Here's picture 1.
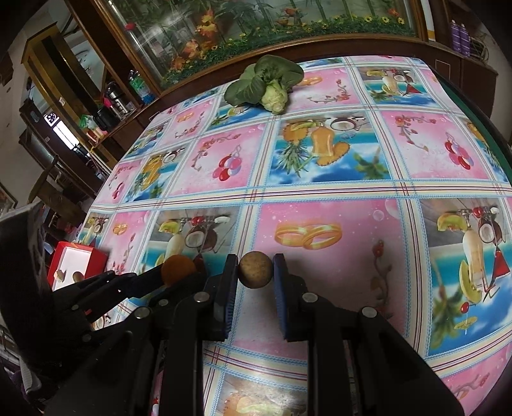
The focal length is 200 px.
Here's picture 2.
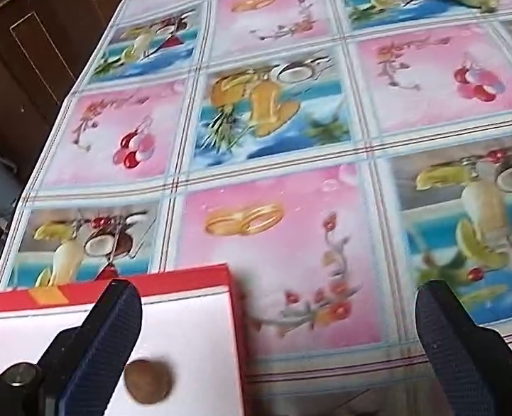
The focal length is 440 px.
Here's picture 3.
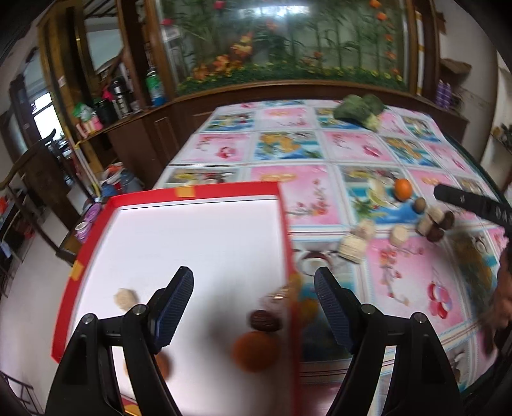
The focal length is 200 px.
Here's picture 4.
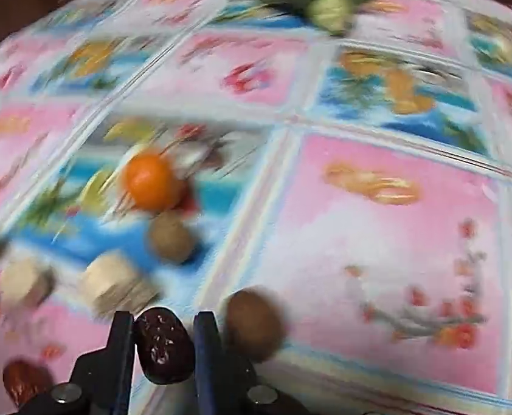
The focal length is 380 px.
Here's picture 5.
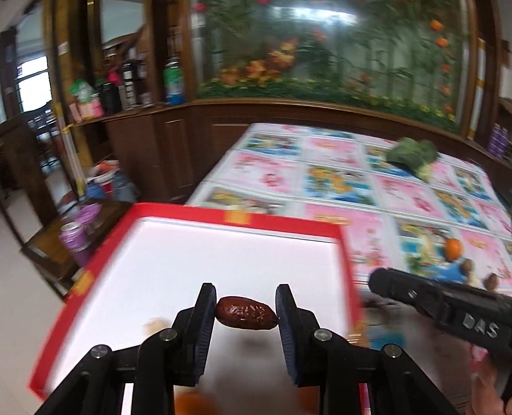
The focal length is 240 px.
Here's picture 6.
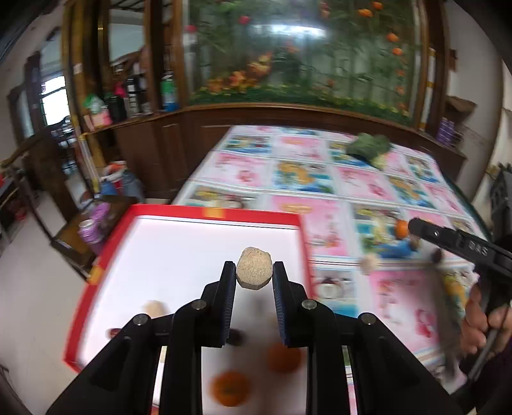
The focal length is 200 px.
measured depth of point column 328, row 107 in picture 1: 24.0 cm
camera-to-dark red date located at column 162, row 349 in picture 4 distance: 10.7 cm
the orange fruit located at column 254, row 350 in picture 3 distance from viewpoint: 11.1 cm
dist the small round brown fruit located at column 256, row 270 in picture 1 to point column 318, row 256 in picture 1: 5.2 cm
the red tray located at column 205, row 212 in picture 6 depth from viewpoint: 27.7 cm
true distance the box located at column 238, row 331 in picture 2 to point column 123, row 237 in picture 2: 13.2 cm
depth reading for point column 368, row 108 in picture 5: 117.6 cm
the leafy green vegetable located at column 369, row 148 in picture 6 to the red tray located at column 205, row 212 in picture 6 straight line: 44.7 cm
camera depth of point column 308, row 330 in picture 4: 14.4 cm
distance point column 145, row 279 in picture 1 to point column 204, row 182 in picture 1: 14.0 cm
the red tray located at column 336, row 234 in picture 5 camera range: 26.5 cm
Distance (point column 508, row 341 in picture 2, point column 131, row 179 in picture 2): 29.1 cm
